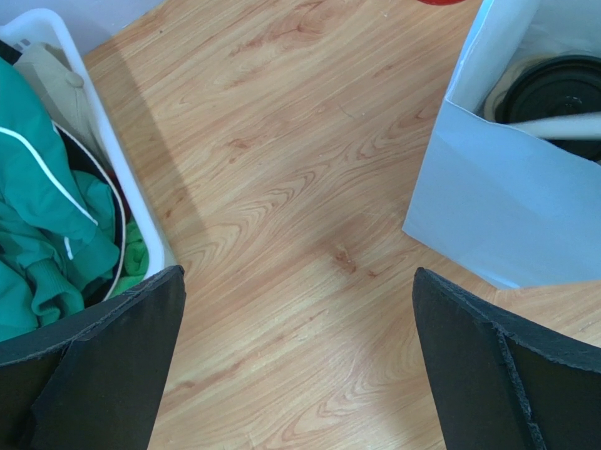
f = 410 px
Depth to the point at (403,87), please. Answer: 445 millimetres
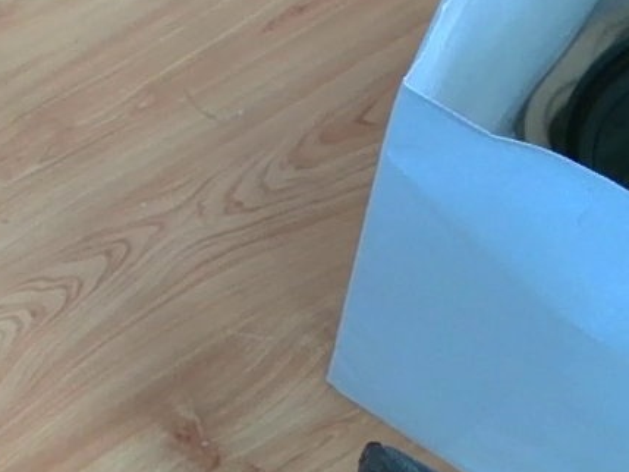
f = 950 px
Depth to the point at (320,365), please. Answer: 438 millimetres
